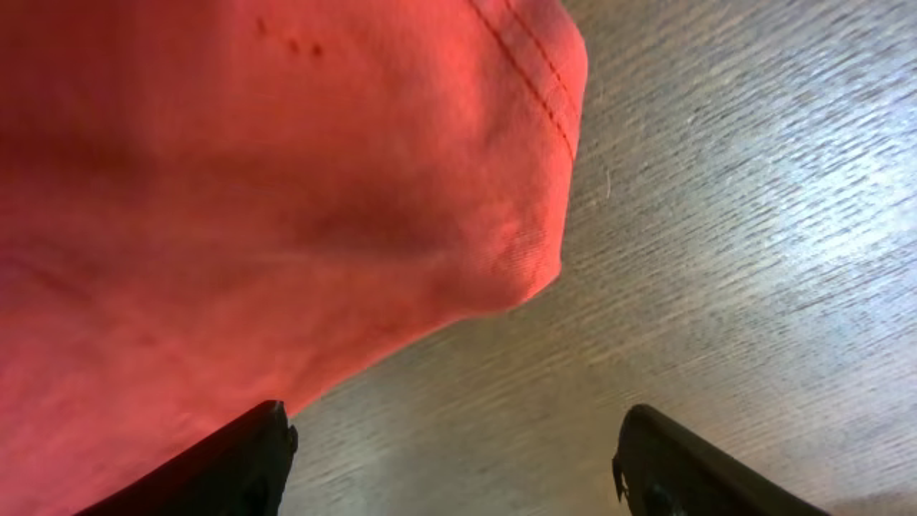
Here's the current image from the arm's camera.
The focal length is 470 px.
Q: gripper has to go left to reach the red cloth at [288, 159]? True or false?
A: true
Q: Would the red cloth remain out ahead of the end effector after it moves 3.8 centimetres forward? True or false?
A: true
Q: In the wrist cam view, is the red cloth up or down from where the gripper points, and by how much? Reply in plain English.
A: In the tool frame, the up-or-down offset from the tool line to the red cloth is 4.3 centimetres up.
